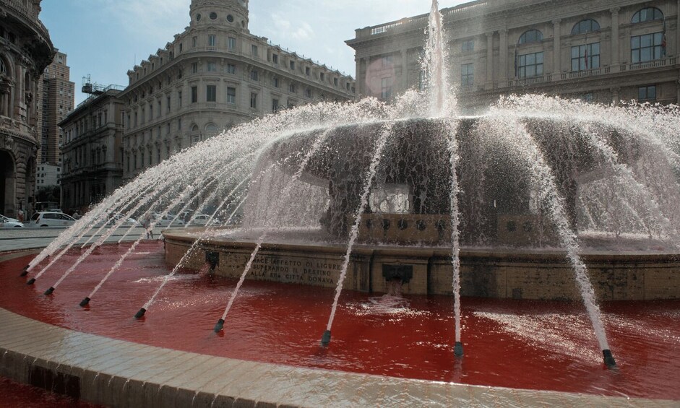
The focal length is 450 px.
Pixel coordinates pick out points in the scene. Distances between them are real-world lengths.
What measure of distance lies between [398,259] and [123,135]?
69263 mm

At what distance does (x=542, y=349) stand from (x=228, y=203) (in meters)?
42.9

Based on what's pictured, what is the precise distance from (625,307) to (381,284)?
3.12 metres

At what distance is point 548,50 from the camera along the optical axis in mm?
38531

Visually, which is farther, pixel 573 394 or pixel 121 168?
pixel 121 168

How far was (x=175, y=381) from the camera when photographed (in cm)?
290

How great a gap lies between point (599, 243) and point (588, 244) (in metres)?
0.42

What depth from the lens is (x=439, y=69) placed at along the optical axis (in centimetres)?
1406

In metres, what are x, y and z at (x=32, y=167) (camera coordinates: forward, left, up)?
(40.62, 27.54, 3.23)

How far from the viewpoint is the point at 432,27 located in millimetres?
18781

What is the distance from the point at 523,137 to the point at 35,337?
784cm

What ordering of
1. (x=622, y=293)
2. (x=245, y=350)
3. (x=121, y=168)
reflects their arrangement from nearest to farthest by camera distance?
(x=245, y=350) → (x=622, y=293) → (x=121, y=168)

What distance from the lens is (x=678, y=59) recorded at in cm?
3331

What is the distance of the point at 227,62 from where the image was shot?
49.7 metres

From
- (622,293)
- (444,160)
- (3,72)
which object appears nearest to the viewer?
(622,293)

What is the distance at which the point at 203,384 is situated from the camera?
2855mm

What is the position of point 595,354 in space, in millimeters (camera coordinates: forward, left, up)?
(3963, -2232, -1312)

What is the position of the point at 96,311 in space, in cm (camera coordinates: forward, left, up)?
(540, 290, -128)

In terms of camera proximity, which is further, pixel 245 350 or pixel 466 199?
pixel 466 199

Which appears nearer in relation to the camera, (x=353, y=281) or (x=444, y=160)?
(x=353, y=281)

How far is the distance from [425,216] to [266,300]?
11.1ft

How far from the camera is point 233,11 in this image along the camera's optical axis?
50.4m

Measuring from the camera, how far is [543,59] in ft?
127
